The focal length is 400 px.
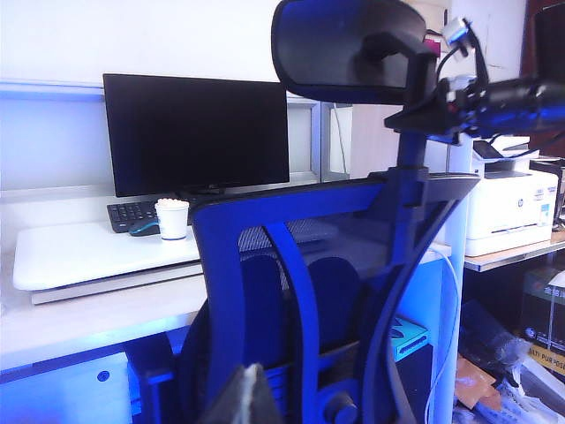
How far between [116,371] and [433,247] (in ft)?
2.632

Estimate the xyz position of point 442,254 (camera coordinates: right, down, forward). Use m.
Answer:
(0.403, 0.110, 1.061)

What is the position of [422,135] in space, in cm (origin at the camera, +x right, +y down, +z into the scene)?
(15.8, -9.2, 47.9)

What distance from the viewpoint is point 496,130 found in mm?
428

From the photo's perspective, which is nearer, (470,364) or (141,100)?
(141,100)

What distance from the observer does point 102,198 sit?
120.5cm

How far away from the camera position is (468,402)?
1269 mm

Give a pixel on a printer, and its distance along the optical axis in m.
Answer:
(512,208), 1.266 m

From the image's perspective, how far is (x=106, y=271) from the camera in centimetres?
78.6

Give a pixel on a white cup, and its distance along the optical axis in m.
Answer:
(172, 219), 0.931 m

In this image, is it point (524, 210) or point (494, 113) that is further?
point (524, 210)

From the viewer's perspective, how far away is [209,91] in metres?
1.207

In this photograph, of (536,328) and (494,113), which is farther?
(536,328)

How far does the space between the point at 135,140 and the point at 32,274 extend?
19.56 inches

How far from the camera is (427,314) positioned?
117.7 cm

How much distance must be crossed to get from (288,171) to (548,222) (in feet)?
3.057

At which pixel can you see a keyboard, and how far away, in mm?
[132,214], 1108 mm

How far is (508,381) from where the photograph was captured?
1.427 metres

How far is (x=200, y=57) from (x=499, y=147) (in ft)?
3.535

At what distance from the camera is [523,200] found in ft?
4.244

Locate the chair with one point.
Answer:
[301,265]

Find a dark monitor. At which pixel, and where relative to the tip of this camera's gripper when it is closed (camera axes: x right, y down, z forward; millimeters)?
(193, 132), offset (-280, -279, 1110)
